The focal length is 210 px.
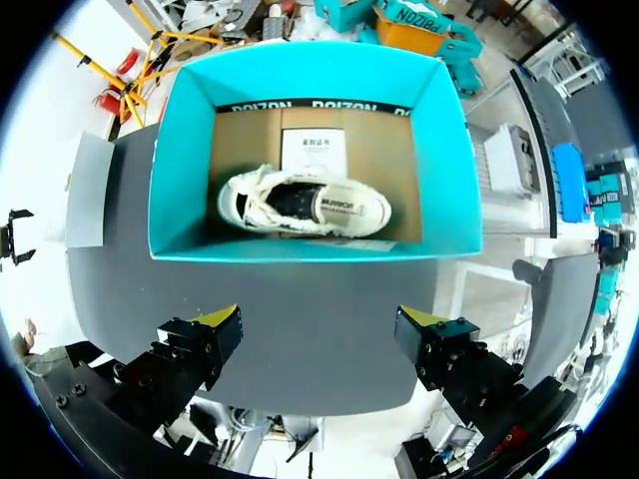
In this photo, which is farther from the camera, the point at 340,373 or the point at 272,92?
the point at 340,373

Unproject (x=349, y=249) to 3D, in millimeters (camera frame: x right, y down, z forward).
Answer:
(32, 14, 230)

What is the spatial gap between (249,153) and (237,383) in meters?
0.473

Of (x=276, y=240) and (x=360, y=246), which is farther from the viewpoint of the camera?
(x=276, y=240)

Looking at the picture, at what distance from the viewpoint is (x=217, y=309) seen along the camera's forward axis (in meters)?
0.349

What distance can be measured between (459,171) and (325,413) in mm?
538

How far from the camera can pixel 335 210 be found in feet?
1.002

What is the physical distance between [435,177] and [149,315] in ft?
2.127

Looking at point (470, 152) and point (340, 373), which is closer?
point (470, 152)

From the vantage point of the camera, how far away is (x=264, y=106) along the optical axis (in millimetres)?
328

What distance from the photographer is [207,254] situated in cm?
20.8

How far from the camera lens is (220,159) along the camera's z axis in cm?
34.0

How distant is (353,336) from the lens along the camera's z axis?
0.354 meters

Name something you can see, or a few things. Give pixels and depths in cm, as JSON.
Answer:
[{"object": "white shoe", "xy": [305, 204], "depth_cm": 26.8}]

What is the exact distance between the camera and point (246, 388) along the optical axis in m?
0.352

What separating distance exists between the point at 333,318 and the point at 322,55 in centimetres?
42.4

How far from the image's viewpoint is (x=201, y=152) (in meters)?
0.304

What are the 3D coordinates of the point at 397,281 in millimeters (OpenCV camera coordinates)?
(137, 80, 352)
